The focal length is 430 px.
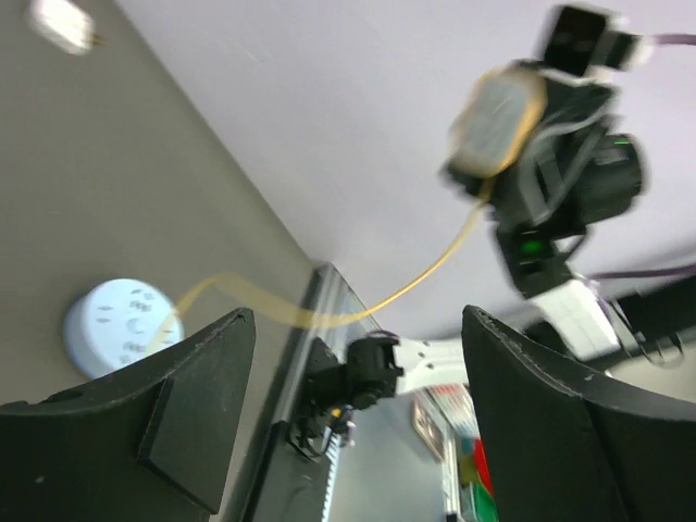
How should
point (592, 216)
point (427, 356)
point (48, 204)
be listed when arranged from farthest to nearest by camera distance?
point (427, 356) → point (48, 204) → point (592, 216)

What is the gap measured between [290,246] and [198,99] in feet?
0.968

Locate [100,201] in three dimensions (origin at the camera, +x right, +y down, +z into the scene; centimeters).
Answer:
(-27.6, -6.5, 45.9)

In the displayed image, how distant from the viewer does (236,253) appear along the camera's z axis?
0.635m

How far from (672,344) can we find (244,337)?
104.0 centimetres

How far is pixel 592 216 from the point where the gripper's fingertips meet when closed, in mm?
299

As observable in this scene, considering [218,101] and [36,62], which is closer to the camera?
[36,62]

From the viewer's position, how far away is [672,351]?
0.899m

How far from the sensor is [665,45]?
60.7cm

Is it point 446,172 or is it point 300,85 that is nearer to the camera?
point 446,172

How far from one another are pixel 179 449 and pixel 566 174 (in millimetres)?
273

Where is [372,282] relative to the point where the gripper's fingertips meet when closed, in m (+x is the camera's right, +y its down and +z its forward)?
(0.040, 0.025, 0.768)

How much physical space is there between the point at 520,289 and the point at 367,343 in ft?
0.835

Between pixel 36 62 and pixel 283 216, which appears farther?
pixel 283 216

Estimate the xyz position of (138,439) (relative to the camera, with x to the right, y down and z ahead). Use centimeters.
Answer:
(-3.7, 3.1, 7.2)

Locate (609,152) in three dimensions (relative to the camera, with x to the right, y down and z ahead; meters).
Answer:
(0.204, -0.087, 0.336)

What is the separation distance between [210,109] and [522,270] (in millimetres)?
592

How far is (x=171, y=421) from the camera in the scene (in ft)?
0.275

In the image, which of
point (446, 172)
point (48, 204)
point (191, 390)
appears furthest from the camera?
point (48, 204)

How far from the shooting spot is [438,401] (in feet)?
3.548

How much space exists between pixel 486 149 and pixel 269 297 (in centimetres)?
51.7

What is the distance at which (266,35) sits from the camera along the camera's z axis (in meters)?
0.669

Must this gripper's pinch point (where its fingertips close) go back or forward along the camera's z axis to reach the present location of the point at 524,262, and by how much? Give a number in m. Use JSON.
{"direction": "forward", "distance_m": 0.237}

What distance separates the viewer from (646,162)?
0.703 m

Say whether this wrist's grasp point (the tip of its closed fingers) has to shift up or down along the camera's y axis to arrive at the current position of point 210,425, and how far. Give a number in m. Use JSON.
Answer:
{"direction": "down", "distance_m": 0.022}

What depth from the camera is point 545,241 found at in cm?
38.6

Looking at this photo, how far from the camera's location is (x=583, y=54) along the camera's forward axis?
0.296 m
